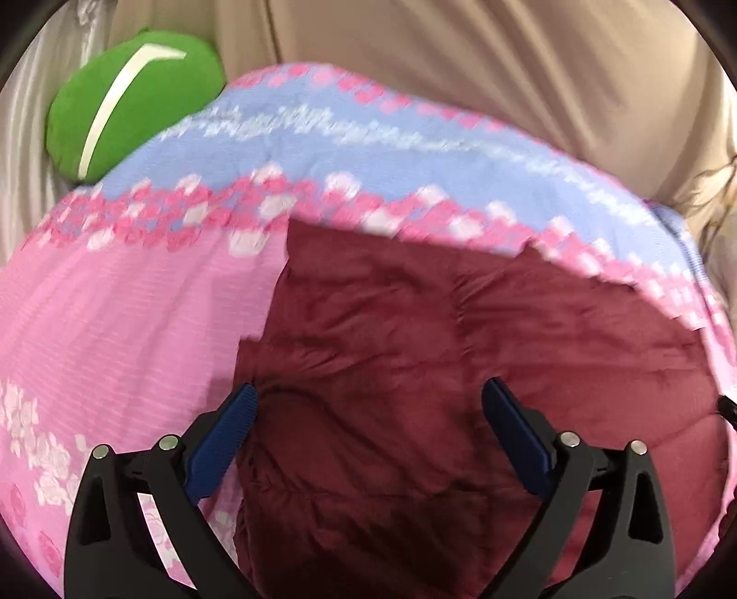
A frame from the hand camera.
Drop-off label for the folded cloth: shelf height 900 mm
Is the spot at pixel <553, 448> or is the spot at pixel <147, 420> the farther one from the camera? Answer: the spot at pixel <147, 420>
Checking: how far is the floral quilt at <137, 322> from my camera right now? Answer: 0.143 meters
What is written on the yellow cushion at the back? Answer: The cushion is green, not yellow.
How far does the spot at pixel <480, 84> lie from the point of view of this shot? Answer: 0.337 meters
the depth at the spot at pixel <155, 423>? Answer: 0.107 meters
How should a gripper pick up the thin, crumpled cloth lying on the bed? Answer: Pinch a fold of the fabric gently and lift it slowly so it doesn't snag.
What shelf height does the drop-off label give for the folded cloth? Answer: 900 mm
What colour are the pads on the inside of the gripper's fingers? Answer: Dark blue
